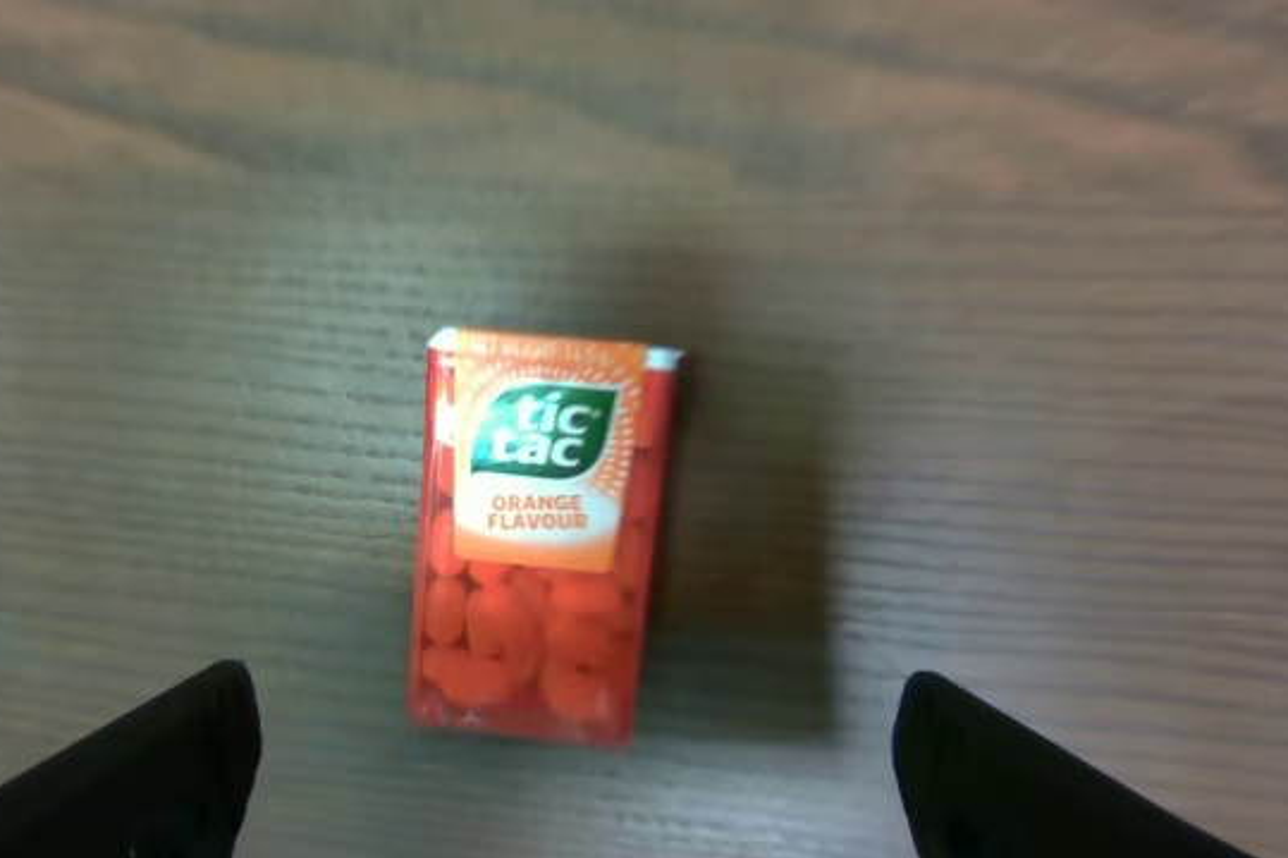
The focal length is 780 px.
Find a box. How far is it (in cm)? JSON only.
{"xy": [546, 445], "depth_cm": 11.8}
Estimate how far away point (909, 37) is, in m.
0.121
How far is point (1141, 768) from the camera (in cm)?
12.7
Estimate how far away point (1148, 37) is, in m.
0.119
